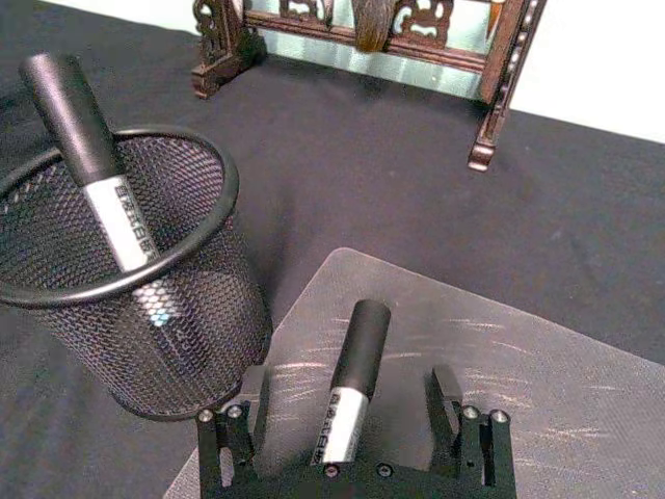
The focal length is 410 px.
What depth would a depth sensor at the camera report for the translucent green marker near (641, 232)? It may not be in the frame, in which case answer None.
None
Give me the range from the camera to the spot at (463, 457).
around 12.2 centimeters
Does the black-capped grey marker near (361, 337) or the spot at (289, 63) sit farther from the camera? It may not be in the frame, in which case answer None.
the spot at (289, 63)
